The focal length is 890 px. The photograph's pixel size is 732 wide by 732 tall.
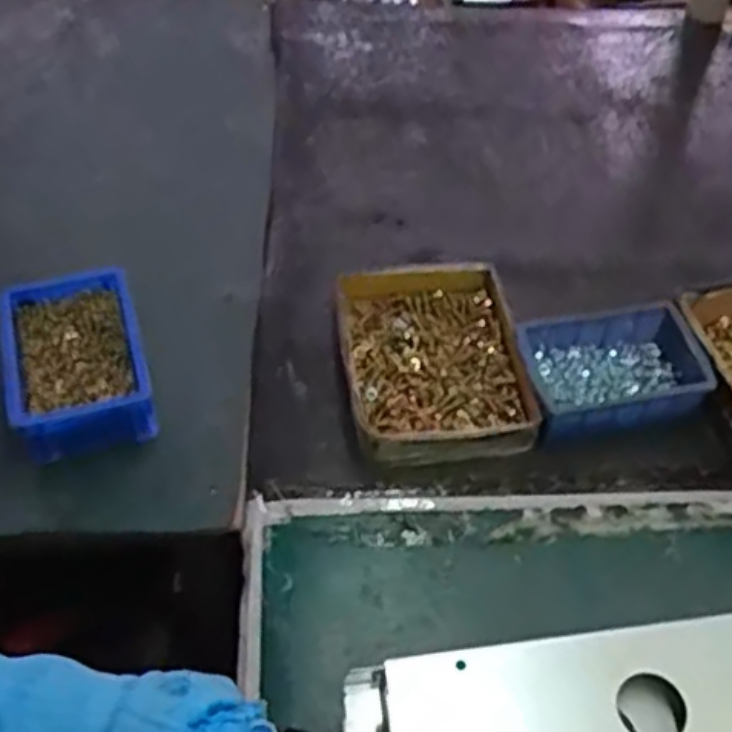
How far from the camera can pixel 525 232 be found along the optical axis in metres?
0.860

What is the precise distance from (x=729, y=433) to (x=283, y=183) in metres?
0.513

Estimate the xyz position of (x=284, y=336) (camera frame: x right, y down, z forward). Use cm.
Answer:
(-7.2, -2.6, 80.5)

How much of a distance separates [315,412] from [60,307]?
0.704 feet

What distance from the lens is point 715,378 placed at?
680 mm

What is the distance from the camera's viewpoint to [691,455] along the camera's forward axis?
68.0cm

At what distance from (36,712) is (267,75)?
2.909ft

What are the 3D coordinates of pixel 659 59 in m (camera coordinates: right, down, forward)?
(0.378, -0.396, 1.117)

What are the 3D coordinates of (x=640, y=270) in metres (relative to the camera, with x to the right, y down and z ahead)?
(0.262, -0.091, 0.828)

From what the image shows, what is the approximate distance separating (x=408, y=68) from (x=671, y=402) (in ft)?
1.919

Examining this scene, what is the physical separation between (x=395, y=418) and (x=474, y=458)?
69 mm

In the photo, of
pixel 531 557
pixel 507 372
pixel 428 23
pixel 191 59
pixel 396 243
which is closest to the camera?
pixel 531 557

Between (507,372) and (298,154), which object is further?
(298,154)

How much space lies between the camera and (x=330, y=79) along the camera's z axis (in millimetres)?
1072

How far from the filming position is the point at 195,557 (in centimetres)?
74.3

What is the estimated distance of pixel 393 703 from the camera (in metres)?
0.432

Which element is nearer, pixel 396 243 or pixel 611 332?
pixel 611 332

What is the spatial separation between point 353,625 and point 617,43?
0.863 metres

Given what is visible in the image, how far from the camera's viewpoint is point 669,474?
2.227 feet

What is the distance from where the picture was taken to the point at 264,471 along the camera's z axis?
2.230 ft

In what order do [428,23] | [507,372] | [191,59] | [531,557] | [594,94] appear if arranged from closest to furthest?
[531,557], [507,372], [191,59], [594,94], [428,23]

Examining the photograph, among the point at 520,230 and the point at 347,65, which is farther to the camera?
the point at 347,65

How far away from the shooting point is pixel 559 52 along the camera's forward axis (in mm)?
1118
